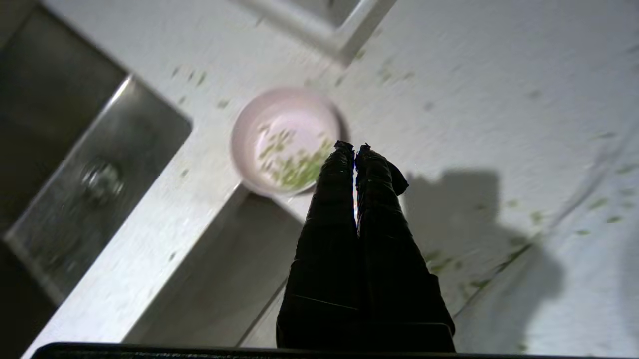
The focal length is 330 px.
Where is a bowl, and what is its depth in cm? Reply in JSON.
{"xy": [287, 139], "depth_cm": 41.1}
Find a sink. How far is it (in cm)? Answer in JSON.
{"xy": [95, 174], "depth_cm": 71.5}
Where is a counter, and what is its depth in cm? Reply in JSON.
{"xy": [474, 75], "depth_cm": 38.7}
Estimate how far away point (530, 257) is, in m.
0.327
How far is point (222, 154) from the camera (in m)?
0.424
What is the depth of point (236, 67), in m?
0.451
